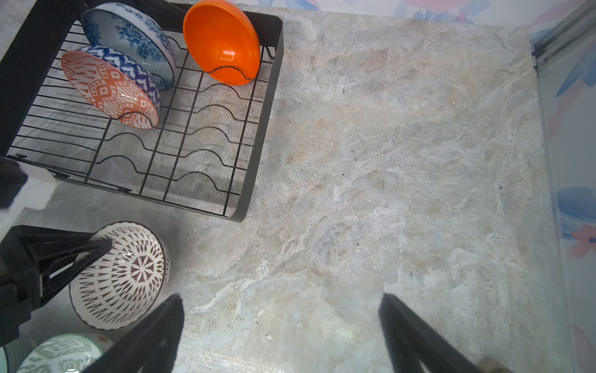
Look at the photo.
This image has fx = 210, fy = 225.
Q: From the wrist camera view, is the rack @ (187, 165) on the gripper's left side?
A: Yes.
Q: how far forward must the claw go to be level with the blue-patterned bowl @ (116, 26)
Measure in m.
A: 0.32 meters.
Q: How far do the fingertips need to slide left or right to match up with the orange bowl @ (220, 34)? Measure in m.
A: Left: 0.09 meters.
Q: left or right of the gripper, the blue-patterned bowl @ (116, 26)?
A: Left.
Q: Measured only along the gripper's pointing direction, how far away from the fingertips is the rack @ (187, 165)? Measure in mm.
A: 251 millimeters.
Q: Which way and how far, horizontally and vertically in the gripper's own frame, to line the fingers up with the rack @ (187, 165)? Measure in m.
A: Left: 0.15 meters, down: 0.03 meters.
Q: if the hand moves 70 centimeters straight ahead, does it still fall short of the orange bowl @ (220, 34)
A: No.
